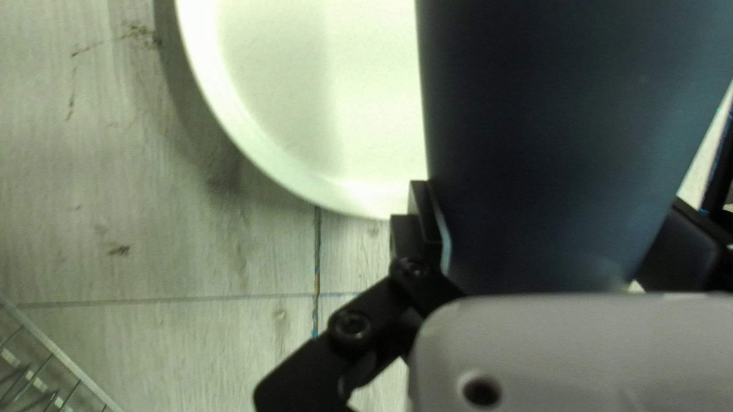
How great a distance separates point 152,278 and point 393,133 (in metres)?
0.195

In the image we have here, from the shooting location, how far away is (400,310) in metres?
0.104

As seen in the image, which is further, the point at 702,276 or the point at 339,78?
the point at 339,78

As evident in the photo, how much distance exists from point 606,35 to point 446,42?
1.32 inches

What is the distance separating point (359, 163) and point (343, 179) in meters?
0.015

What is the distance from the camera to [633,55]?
7.7 cm

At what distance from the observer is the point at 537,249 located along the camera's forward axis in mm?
113

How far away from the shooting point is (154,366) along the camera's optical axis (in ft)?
1.019

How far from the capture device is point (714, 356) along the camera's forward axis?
0.228ft

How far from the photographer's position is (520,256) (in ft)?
0.383

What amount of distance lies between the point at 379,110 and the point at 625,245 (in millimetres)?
186

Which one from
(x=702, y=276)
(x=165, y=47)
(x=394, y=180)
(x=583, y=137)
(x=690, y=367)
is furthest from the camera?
(x=394, y=180)

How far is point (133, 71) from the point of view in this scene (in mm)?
245

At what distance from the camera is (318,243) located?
298mm

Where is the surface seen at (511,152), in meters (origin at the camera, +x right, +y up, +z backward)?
(0.035, 0.013, -0.098)

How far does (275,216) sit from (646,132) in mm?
235

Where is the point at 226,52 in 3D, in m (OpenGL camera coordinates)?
(-0.081, 0.091, -0.245)

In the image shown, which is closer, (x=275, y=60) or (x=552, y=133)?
(x=552, y=133)

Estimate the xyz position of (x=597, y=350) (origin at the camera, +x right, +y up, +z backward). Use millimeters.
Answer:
(40, -25, -71)

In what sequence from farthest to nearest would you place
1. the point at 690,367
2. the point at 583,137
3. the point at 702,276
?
the point at 702,276, the point at 583,137, the point at 690,367

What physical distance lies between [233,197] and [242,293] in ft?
0.242

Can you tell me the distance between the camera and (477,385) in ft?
0.224

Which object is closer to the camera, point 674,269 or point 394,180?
point 674,269
